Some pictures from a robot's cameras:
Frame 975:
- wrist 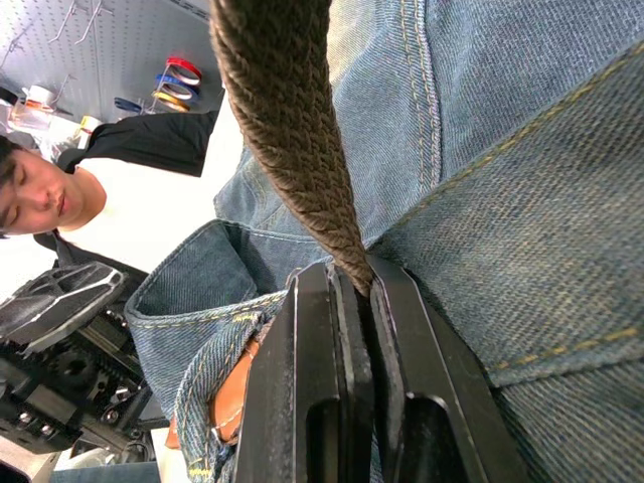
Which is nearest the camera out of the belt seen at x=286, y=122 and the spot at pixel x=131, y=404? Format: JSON {"result": "belt seen at x=286, y=122"}
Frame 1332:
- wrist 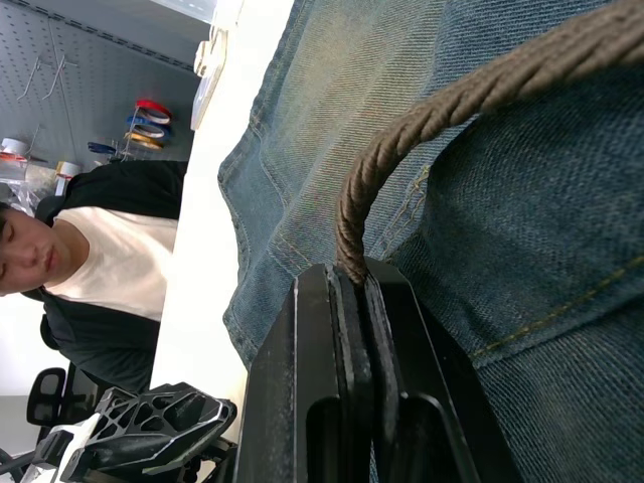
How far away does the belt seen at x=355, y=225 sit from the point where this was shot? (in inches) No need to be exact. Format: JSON {"result_in": 3}
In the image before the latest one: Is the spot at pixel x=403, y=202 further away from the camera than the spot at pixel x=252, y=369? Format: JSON {"result": true}
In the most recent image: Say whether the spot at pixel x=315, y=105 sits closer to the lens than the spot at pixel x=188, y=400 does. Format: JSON {"result": false}
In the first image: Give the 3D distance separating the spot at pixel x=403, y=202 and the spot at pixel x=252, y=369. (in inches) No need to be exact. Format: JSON {"result_in": 3}
